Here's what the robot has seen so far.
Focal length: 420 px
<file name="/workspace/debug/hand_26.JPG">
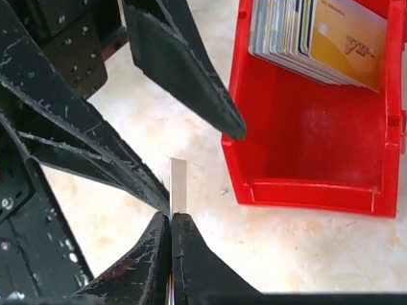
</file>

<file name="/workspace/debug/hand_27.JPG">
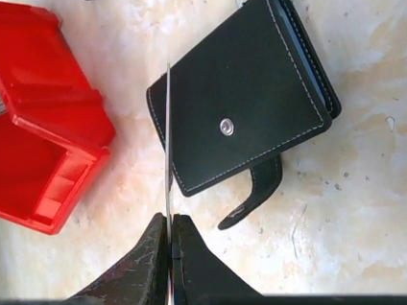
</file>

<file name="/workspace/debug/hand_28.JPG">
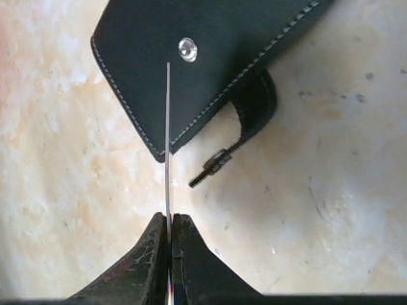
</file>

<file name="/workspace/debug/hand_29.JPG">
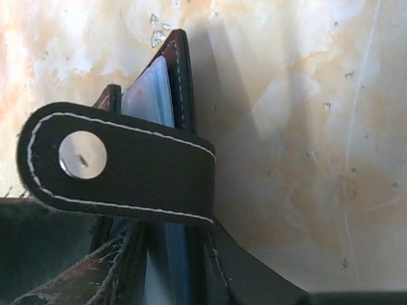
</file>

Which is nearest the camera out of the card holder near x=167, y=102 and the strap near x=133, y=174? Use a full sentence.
Between the strap near x=133, y=174 and the card holder near x=167, y=102, the nearer to the camera turns out to be the strap.
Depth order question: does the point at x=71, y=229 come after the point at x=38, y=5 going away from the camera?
nope
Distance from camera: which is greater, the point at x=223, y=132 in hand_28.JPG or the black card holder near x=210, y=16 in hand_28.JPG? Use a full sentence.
Of the point at x=223, y=132 in hand_28.JPG and the black card holder near x=210, y=16 in hand_28.JPG, the one sitting further away is the point at x=223, y=132 in hand_28.JPG.
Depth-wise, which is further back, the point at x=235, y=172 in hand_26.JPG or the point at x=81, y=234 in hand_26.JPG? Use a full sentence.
Of the point at x=235, y=172 in hand_26.JPG and the point at x=81, y=234 in hand_26.JPG, the more remote from the camera is the point at x=81, y=234 in hand_26.JPG.
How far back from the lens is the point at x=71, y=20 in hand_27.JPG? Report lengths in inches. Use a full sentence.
Along the camera's viewing axis, the point at x=71, y=20 in hand_27.JPG is 13.7 inches out.
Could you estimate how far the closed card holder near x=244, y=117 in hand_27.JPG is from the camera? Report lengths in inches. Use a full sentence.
The range from the camera to the closed card holder near x=244, y=117 in hand_27.JPG is 8.5 inches.
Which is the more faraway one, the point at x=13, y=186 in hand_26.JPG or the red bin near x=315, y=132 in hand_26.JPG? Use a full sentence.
Out of the point at x=13, y=186 in hand_26.JPG and the red bin near x=315, y=132 in hand_26.JPG, the one further from the camera is the point at x=13, y=186 in hand_26.JPG.
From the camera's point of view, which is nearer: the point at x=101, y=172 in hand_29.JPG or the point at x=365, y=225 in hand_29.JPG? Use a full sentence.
Of the point at x=101, y=172 in hand_29.JPG and the point at x=365, y=225 in hand_29.JPG, the lower depth value goes to the point at x=101, y=172 in hand_29.JPG.
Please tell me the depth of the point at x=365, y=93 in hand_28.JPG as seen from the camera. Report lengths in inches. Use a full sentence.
The distance from the camera to the point at x=365, y=93 in hand_28.JPG comes out to 5.4 inches.
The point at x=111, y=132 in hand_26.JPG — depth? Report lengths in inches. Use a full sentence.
The camera sees the point at x=111, y=132 in hand_26.JPG at a depth of 6.6 inches.
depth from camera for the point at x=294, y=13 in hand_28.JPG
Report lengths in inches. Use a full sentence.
Seen from the camera, the point at x=294, y=13 in hand_28.JPG lies at a depth of 5.0 inches.
